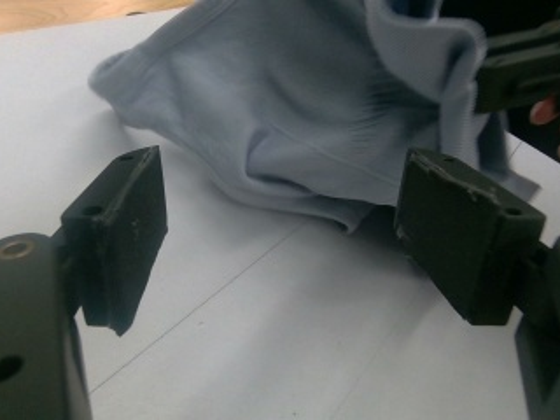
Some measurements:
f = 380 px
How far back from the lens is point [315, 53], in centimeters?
24.8 cm

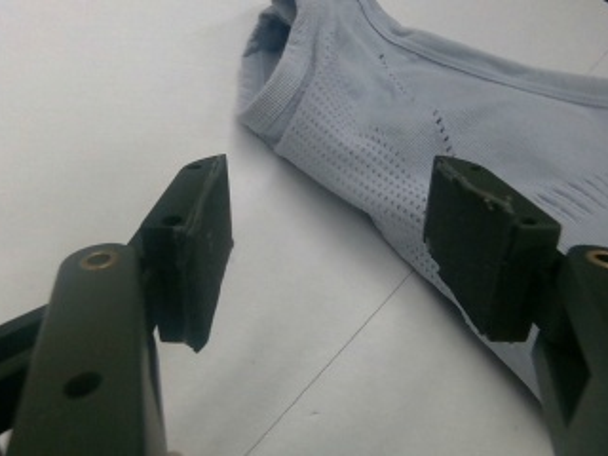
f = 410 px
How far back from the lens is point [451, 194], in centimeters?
10.1 cm

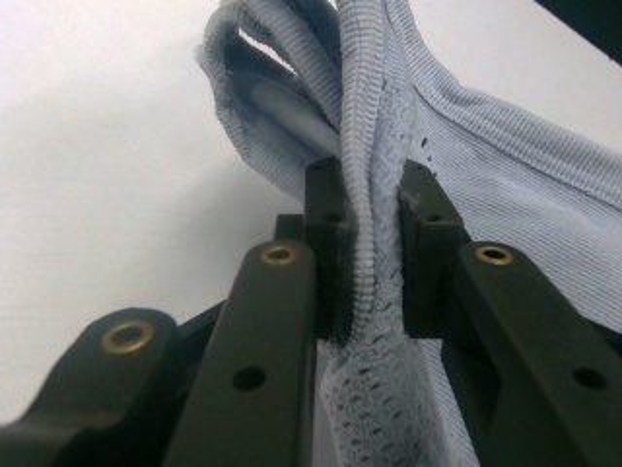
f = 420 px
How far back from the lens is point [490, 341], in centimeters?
6.6 cm

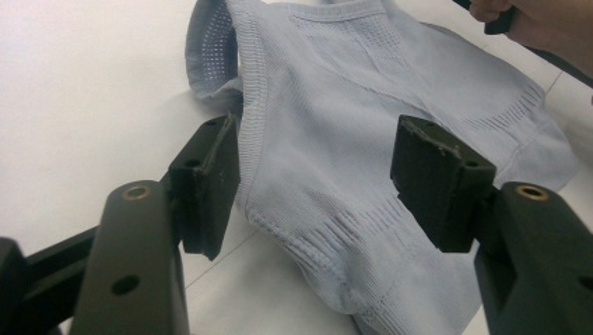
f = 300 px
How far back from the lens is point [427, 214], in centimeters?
9.5 cm

